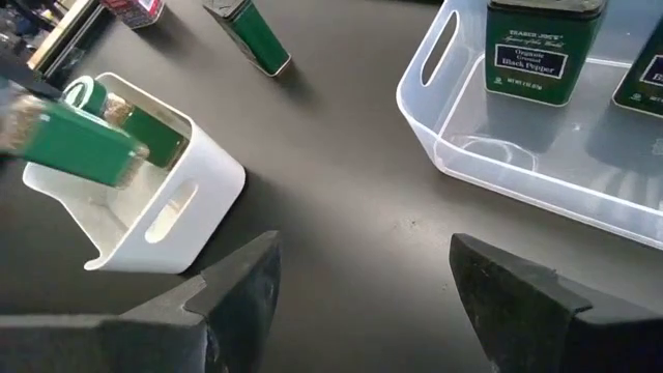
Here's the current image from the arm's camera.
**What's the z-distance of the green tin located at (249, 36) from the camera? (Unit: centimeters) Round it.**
Close to 32 centimeters.

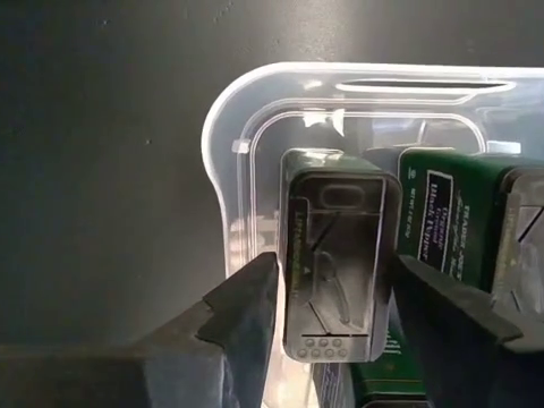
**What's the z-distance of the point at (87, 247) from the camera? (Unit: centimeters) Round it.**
Close to 19 centimeters.

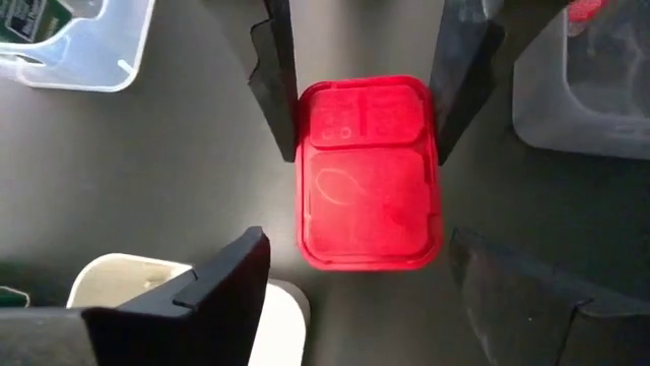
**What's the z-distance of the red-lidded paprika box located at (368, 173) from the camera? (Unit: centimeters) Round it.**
Close to 11 centimeters.

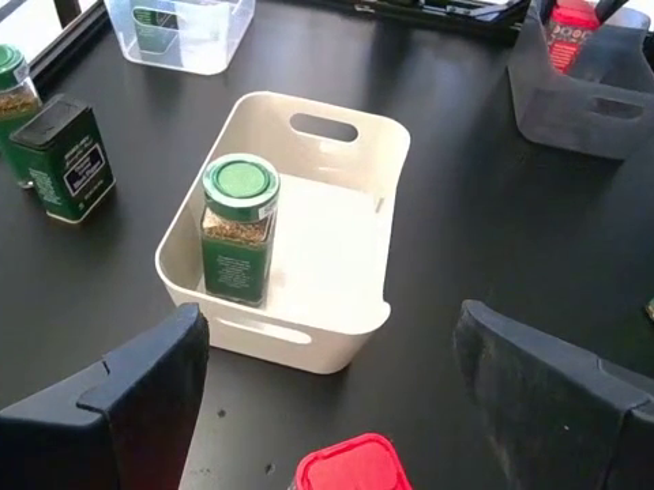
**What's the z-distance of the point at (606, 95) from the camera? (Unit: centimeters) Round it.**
Close to 45 centimeters.

